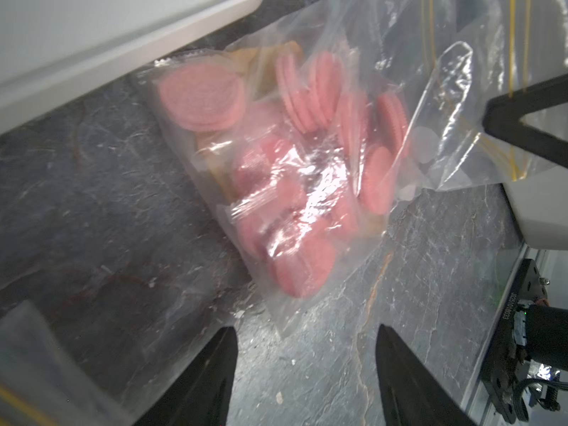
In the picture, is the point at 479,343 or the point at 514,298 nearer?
the point at 479,343

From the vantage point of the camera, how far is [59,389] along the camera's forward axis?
0.107 m

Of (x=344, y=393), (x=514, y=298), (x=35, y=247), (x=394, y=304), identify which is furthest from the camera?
(x=514, y=298)

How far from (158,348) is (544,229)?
45.2 centimetres

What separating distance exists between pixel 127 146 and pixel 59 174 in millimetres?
29

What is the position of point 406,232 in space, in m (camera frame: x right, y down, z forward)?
(0.114, 0.017, 0.213)

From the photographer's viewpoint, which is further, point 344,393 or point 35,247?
point 344,393

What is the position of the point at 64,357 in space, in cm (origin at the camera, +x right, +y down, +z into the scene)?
(-9.0, 5.6, 10.9)

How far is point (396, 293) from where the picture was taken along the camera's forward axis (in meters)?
0.199

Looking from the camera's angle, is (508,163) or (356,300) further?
(356,300)

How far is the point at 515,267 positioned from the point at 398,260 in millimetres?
247

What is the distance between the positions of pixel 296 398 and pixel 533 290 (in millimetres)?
367

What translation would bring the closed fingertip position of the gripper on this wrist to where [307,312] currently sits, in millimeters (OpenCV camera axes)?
(8, 14, 64)

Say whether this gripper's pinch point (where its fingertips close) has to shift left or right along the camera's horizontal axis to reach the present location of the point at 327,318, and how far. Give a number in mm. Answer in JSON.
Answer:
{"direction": "right", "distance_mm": 22}

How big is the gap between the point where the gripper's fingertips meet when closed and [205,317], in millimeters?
62

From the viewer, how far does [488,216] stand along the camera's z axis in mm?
289

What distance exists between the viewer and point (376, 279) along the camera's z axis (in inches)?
7.49

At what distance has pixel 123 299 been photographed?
0.391 ft

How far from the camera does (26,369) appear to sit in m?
0.104

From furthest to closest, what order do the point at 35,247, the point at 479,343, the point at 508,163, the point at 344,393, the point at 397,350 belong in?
1. the point at 479,343
2. the point at 344,393
3. the point at 508,163
4. the point at 35,247
5. the point at 397,350

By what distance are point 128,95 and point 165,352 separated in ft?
0.401

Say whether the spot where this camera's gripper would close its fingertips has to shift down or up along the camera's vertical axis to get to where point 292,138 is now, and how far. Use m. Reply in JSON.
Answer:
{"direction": "up", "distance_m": 0.084}

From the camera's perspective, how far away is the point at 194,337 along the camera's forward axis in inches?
5.12

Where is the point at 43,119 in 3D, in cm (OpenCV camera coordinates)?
(-10.5, -3.8, 11.3)

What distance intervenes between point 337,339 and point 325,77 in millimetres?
158

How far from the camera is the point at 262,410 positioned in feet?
0.462

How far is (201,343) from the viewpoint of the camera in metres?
0.131
